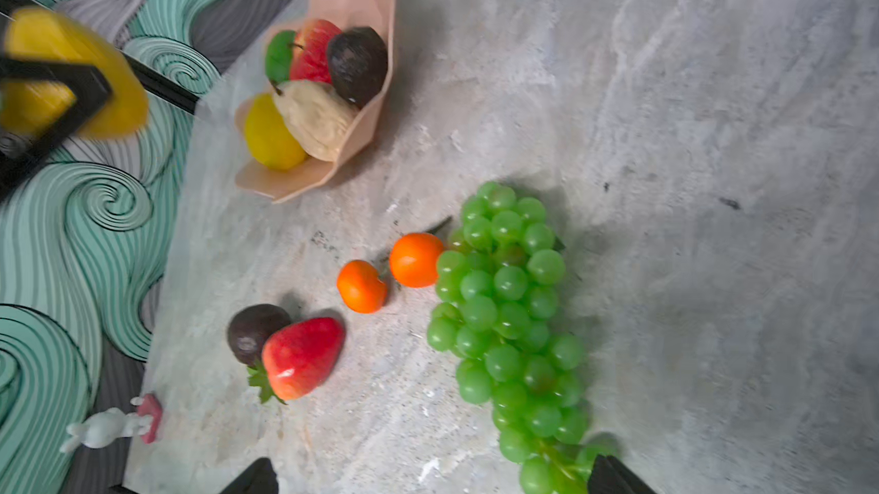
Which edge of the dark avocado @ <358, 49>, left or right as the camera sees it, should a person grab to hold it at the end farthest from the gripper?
left

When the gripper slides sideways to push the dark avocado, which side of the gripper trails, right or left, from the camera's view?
right

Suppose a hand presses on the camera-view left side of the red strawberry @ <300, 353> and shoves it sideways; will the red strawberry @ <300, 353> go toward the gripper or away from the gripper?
toward the gripper

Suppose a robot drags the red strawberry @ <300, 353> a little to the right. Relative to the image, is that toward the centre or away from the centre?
toward the centre

